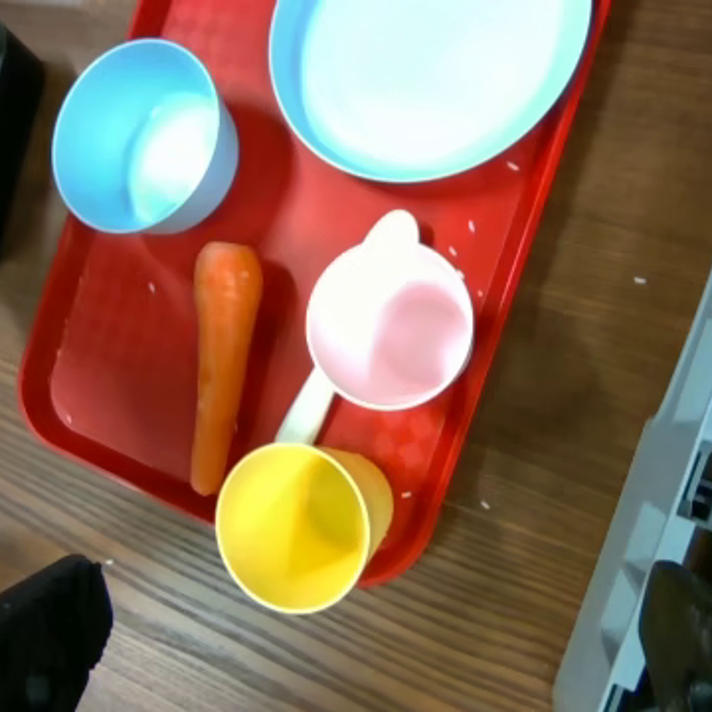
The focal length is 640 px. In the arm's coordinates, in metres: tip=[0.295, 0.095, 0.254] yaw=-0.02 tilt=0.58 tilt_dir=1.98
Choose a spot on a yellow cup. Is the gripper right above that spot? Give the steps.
Yellow cup: pixel (305, 495)
Where the gripper would land: (499, 465)
Offset right in the image ≈ -0.104 m
Offset up in the image ≈ -0.017 m
Image right, in the arm's axes = (cos(yaw), sin(yaw)) = (cos(-0.02), sin(-0.02)) = (1.000, -0.020)
Image up, in the arm's axes = (-sin(yaw), cos(yaw)) = (0.020, 1.000)
Move = offset right * image right + offset up * image up = -0.104 * (1.000, -0.020) + (-0.017) * (0.020, 1.000) = (-0.104, -0.015) m
Target = tip + move = (0.295, 0.095) + (-0.104, -0.015) = (0.191, 0.080) m
Length of the move = sqrt((-0.104)^2 + (-0.015)^2) = 0.105 m
Lined up (within 0.02 m)? 0.105 >= 0.02, so no
